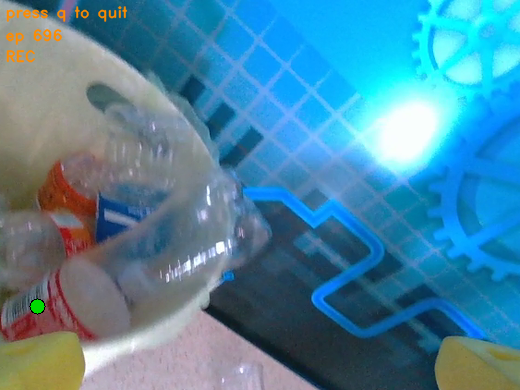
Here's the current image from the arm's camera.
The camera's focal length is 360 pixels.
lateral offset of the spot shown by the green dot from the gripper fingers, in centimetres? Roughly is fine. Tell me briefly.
For the spot shown by the green dot: 12 cm to the left.

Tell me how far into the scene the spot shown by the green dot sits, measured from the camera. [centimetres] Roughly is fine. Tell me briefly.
Maybe 20 cm.

